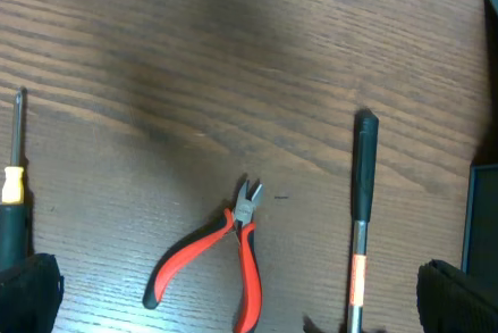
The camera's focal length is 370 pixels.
L/R offset to the red pliers from the tips? [centimetres] Positive means right.
Answer: -0.3
How far back from the lens is the red pliers? [centimetres]
Answer: 26.2
Forward distance along the gripper's axis, fingertips to the screwdriver @ 13,210? [centimetres]
Answer: 11.3
Left or right of the gripper: the screwdriver @ 13,210?
Answer: left
